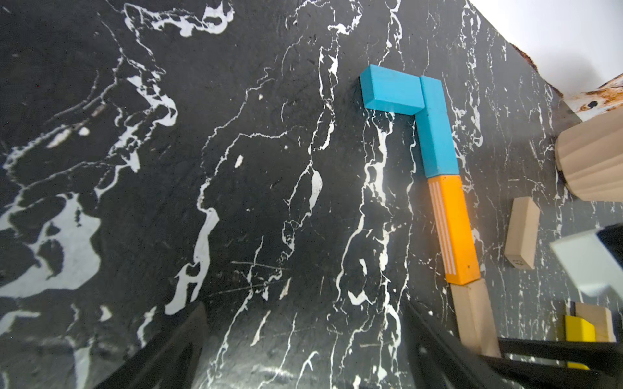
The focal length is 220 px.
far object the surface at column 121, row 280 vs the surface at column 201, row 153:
the surface at column 201, row 153
